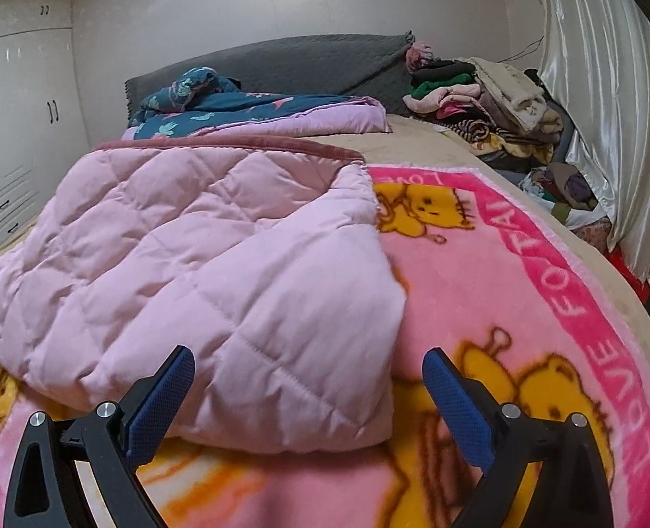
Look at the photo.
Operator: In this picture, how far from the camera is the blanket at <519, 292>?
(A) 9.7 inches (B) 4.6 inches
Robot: A
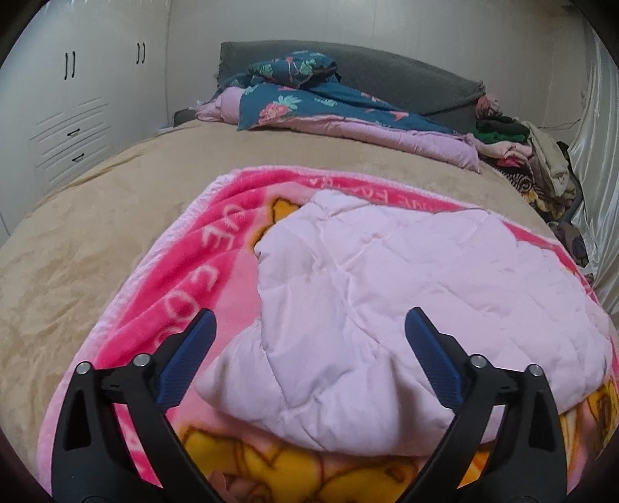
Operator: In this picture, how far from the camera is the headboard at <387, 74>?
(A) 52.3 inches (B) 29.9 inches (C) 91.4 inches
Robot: A
